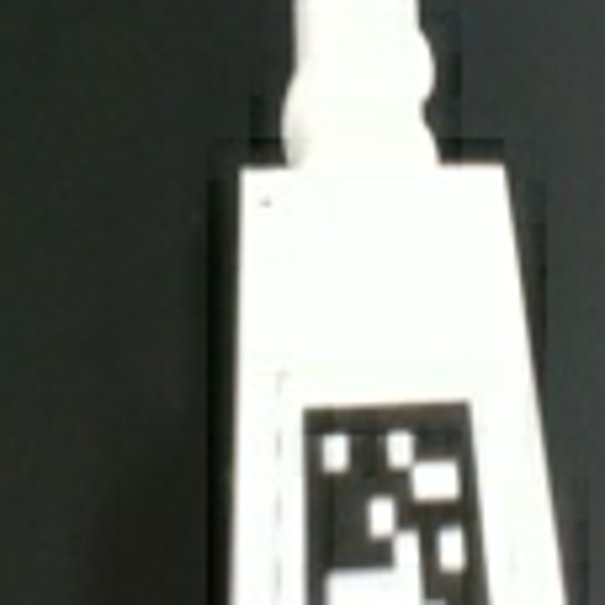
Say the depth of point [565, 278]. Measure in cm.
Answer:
14.9
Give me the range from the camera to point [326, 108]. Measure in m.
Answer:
0.124
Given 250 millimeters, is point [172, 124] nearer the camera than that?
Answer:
yes
